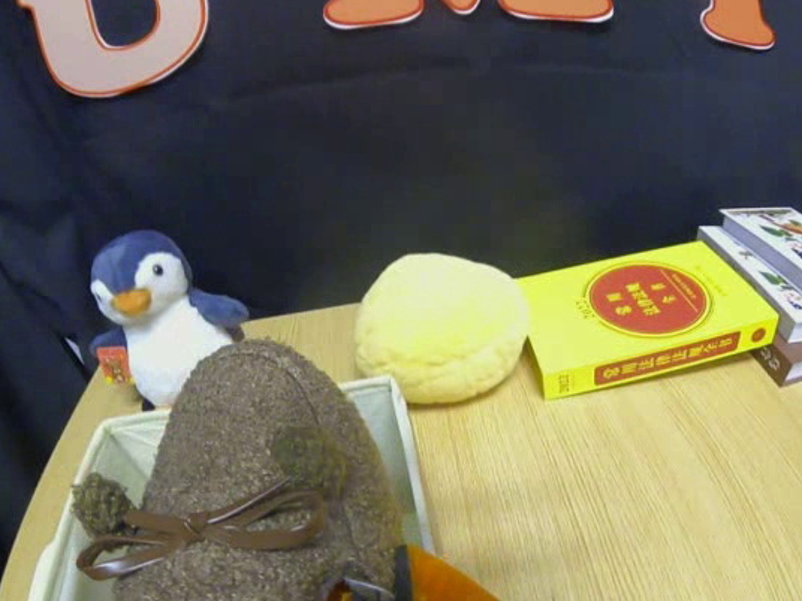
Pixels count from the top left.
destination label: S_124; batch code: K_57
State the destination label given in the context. The destination label is S_124.
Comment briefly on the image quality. Slightly soft and grainy.
Set the gripper width for the yellow bun-shaped cushion seen at (443, 328): how wide is it? ~153 mm
For my depth test, please say which of the yellow book seen at (647, 317) and the wooden table seen at (732, 541) is the farther object. the yellow book
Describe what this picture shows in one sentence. A wooden table in front of a dark cloth backdrop holds a plush penguin, a pale yellow rounded plush, some books and a light-coloured bin with a fuzzy brown item in it.
